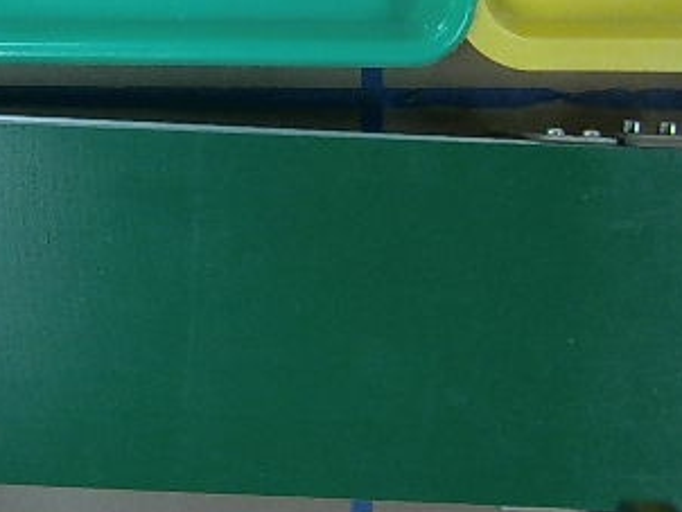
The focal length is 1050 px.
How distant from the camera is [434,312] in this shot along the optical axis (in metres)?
0.43

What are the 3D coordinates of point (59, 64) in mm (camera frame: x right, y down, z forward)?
(-120, -82, 437)

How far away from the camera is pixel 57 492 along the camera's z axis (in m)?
0.50

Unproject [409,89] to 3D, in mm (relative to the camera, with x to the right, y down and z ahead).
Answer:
(32, -77, 485)

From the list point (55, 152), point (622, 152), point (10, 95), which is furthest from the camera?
point (10, 95)

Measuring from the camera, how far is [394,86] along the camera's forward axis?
48.4 centimetres

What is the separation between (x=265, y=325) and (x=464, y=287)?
81mm

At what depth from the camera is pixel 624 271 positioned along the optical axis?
438 mm

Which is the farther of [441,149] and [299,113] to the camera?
[299,113]

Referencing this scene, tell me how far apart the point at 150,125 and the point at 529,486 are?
21.1 cm

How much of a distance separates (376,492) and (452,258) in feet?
0.33

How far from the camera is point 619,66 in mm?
465

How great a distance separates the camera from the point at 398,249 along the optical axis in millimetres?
425

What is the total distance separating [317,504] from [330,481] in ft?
0.27

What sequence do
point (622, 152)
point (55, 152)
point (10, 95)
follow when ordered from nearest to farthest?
point (55, 152) < point (622, 152) < point (10, 95)

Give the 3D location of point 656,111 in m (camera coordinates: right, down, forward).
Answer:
(0.144, -0.067, 0.501)

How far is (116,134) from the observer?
404 millimetres

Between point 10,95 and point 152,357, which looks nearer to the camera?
point 152,357

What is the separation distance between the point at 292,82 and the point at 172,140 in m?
0.09

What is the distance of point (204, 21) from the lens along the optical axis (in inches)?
18.19

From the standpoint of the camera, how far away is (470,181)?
42.4 cm

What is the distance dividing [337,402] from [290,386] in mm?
20

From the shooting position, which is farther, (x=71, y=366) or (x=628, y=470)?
(x=628, y=470)
